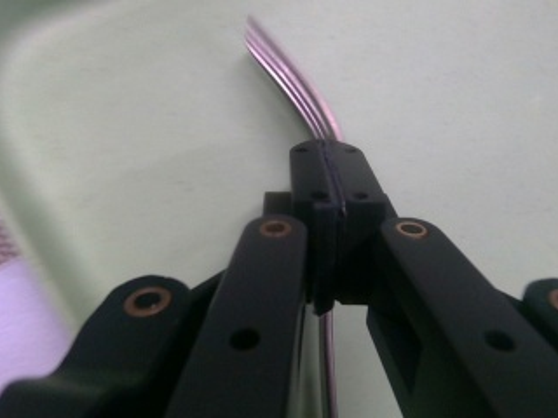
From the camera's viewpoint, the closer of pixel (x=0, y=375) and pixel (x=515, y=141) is pixel (x=0, y=375).
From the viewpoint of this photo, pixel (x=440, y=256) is 0.07 metres away.
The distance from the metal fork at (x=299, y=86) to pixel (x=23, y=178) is 0.09 metres.
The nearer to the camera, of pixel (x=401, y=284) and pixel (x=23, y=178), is pixel (x=401, y=284).
